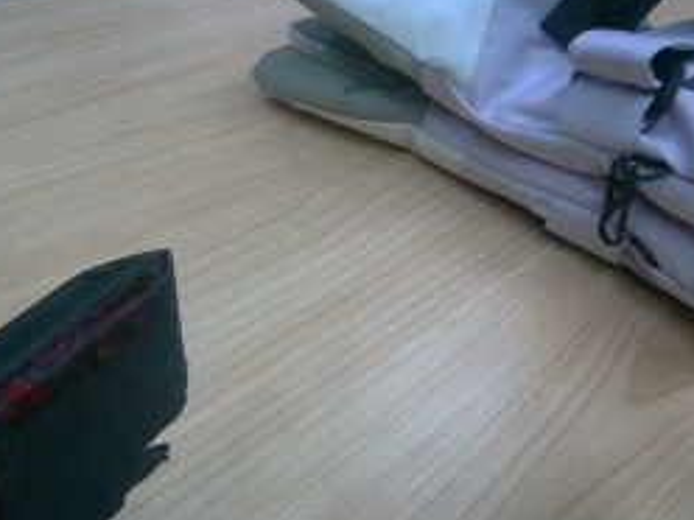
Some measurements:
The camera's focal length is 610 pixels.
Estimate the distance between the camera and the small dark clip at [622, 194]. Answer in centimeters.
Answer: 16.5
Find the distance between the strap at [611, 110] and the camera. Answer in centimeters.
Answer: 16.4
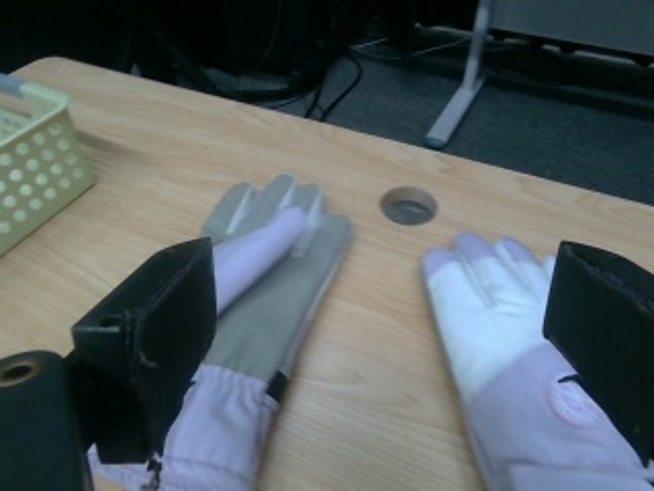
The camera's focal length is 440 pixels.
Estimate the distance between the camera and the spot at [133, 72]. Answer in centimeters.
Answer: 140.7
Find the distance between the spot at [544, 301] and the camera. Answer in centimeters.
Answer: 27.1
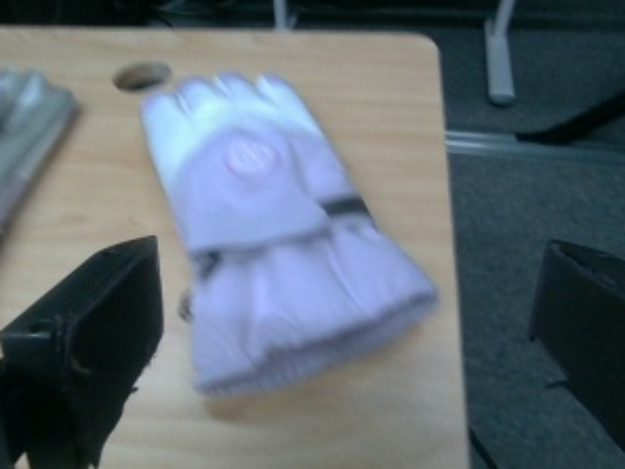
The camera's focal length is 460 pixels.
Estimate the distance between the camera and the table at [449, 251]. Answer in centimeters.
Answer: 25.8
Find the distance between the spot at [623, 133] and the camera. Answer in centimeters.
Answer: 124.7
